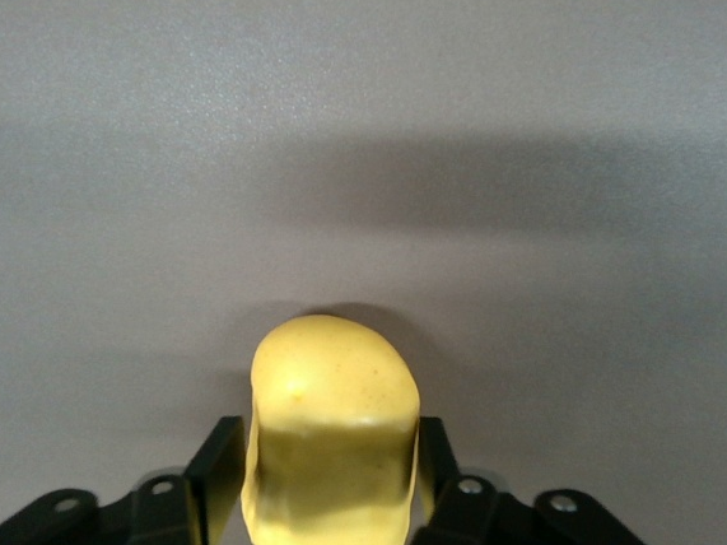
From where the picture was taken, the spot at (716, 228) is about 15 cm away.
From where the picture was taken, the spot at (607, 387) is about 16 cm away.
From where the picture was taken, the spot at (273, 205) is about 15 cm away.
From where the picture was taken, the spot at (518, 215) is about 15 cm away.
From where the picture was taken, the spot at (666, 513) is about 17 cm away.
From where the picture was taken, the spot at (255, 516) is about 14 cm away.
